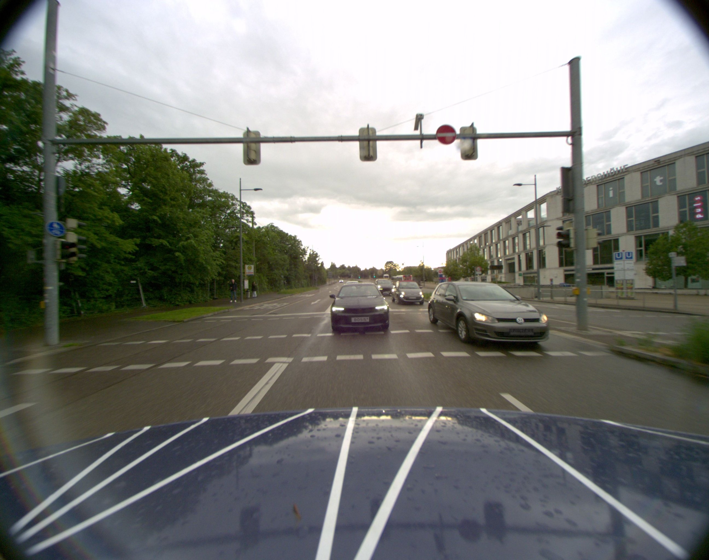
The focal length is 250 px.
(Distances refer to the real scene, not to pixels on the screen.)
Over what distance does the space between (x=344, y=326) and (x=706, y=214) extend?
44.3 m

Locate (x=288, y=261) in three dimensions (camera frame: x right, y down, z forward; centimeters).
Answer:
(-1284, -411, 4742)

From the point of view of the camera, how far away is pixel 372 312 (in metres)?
7.99

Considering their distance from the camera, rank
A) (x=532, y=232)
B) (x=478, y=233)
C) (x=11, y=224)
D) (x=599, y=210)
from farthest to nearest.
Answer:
(x=478, y=233), (x=532, y=232), (x=599, y=210), (x=11, y=224)

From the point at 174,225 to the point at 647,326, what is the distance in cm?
2400

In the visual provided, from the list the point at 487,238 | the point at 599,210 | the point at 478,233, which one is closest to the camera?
the point at 599,210

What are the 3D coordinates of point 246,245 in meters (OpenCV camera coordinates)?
(-12.21, -4.12, 27.71)

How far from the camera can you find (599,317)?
11031 millimetres

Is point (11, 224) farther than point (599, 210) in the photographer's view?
No

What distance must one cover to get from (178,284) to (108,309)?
6.22m

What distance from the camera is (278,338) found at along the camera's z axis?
7.68 meters

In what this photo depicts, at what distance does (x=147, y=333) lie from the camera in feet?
30.5

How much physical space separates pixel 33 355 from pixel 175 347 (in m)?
3.37

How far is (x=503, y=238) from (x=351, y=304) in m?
61.5

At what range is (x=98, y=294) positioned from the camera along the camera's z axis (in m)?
12.7

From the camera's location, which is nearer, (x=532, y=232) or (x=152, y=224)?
(x=152, y=224)

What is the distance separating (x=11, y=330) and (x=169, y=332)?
18.3 feet

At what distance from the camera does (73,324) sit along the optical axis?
1099cm

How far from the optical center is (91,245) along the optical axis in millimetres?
9273

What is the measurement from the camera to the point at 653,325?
30.5ft

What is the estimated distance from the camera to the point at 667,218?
29357 millimetres

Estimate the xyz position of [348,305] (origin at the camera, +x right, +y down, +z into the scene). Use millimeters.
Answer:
(-206, 630, 6972)
